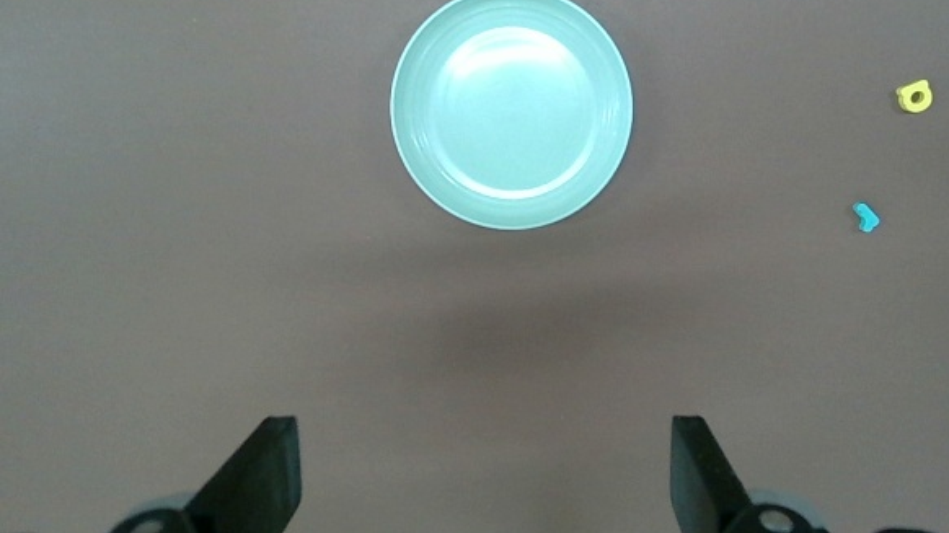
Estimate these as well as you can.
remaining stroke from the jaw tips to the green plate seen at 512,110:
14.9 in
